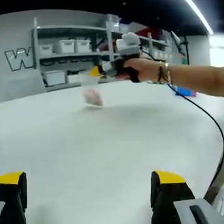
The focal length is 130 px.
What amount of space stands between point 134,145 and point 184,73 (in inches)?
9.34

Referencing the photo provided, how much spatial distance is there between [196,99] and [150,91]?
0.30m

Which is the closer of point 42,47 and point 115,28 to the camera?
point 42,47

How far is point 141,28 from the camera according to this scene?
13.535ft

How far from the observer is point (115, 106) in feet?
1.59

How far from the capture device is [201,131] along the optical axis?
0.837 ft

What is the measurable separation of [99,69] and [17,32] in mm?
2867

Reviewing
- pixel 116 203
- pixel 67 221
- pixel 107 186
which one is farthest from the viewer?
pixel 107 186

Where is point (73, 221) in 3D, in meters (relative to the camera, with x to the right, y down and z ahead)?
(-0.031, 0.106, 0.090)

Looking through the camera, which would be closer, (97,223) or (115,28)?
(97,223)

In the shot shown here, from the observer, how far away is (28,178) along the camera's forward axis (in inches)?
5.50

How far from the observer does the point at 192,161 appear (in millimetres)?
169

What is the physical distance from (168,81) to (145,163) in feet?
0.81

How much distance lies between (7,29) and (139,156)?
3.21 meters

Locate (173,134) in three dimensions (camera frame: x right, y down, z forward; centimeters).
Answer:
(13.3, 4.5, 25.7)

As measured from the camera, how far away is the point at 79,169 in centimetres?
17.0

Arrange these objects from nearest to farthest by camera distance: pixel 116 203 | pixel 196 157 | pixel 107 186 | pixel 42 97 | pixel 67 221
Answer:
pixel 67 221, pixel 116 203, pixel 107 186, pixel 196 157, pixel 42 97

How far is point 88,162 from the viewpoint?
7.32 inches

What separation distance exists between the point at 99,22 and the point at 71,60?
1.50 meters

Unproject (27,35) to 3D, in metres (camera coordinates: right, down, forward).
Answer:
(-1.719, -1.697, 2.050)

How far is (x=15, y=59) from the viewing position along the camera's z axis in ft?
6.59

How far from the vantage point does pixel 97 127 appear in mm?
309

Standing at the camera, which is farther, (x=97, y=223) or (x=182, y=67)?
(x=182, y=67)
